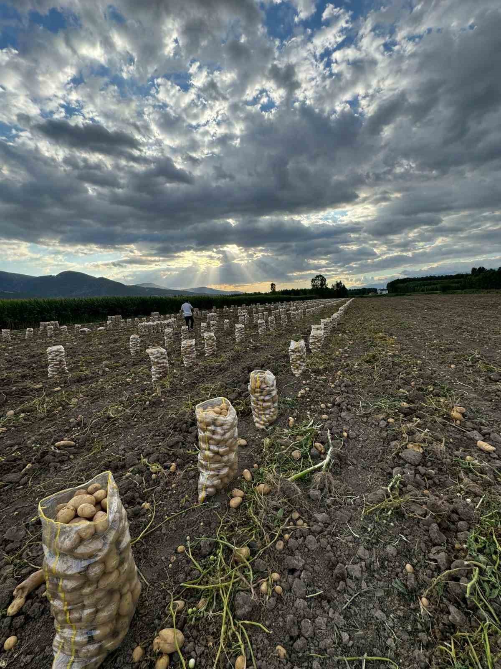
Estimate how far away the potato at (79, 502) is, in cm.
194.4
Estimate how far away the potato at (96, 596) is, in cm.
176.4
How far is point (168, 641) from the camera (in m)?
1.867
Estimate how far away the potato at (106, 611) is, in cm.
180.4
